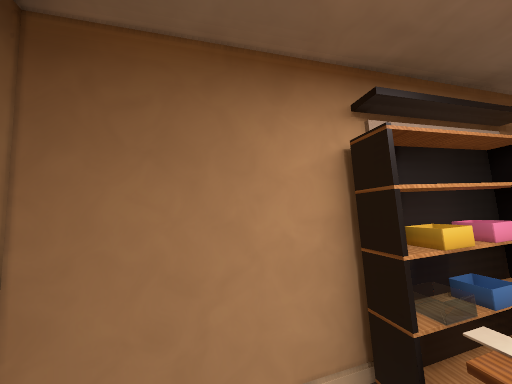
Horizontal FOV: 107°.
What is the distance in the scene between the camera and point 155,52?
1497mm

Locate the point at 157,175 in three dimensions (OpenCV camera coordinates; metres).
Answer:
(-0.725, -0.122, 1.402)

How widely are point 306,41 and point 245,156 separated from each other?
45.43 inches

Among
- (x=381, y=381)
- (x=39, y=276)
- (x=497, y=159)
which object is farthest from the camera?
(x=497, y=159)

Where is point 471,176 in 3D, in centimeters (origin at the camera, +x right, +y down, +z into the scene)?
(235.3, -16.9, 207.8)

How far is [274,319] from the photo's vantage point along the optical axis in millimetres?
1505

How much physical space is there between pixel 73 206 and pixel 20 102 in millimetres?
755

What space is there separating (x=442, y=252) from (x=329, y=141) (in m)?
1.23

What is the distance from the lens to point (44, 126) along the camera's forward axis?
125.7 centimetres

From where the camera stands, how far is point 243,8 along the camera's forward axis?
136.9 cm

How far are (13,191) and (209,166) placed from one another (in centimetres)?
119.7

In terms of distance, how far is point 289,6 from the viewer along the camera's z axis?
137.3 centimetres

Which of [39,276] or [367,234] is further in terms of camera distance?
[367,234]

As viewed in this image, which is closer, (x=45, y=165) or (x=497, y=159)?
(x=45, y=165)

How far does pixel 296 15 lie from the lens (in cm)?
143.9

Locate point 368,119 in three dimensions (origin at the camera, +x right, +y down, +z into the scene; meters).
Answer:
(1.174, -0.756, 1.986)

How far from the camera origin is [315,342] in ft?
5.15

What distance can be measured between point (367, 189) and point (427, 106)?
120.7cm

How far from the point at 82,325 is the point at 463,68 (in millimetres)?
4165

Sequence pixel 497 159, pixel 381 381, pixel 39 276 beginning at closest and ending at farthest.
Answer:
pixel 39 276, pixel 381 381, pixel 497 159

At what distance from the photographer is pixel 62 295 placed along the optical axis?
3.885 ft

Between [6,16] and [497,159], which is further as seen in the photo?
[497,159]

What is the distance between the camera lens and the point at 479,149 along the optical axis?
7.061ft
